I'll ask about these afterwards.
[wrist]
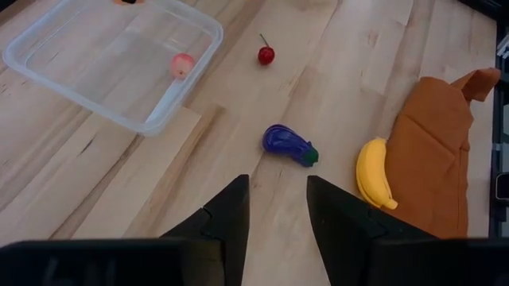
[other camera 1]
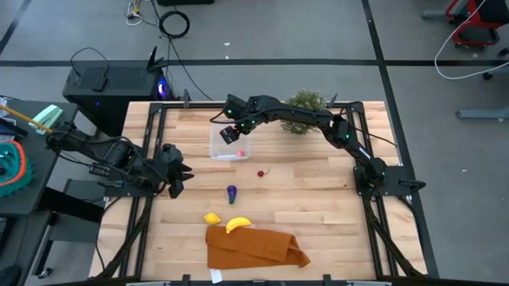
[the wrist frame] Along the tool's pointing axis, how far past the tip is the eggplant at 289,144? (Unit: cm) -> 19.9
